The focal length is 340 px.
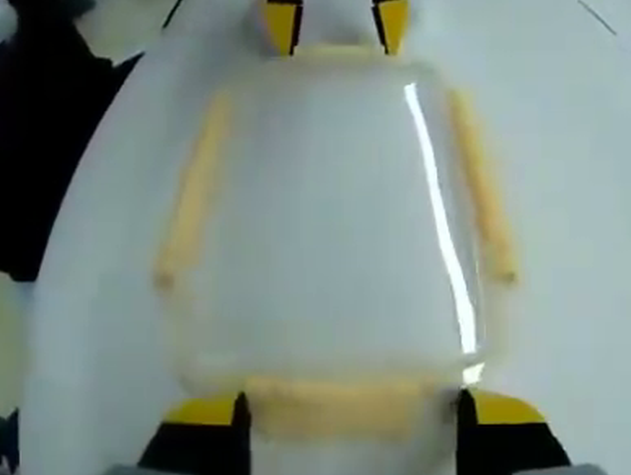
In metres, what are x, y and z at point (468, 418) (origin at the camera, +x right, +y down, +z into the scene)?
(0.043, 0.053, 0.083)

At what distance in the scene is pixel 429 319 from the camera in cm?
13.2

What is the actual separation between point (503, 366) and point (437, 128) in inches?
5.23

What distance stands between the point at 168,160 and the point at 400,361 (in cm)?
16.8

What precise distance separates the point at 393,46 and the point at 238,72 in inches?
4.39

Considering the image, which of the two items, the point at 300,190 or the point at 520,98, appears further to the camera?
the point at 520,98

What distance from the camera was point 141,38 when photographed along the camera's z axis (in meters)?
1.788

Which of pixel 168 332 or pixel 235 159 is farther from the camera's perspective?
pixel 235 159

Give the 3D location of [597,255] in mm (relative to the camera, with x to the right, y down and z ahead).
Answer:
(146, 9, 135)

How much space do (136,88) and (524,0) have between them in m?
0.449

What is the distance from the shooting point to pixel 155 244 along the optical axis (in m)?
0.164

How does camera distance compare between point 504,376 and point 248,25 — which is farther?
point 248,25

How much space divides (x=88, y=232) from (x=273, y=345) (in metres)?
0.133

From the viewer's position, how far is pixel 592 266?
13.3cm

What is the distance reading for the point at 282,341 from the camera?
13.3 cm

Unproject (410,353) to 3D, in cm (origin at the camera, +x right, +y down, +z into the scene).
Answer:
(3.6, 4.5, 12.6)

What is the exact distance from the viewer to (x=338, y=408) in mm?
118

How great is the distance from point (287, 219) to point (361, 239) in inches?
1.40

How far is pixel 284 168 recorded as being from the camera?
175 millimetres

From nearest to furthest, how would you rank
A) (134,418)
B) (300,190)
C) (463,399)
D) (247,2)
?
1. (463,399)
2. (134,418)
3. (300,190)
4. (247,2)

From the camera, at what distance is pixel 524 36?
0.803 feet

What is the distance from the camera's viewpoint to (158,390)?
0.128 meters

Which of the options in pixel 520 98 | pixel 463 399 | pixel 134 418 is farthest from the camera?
pixel 520 98
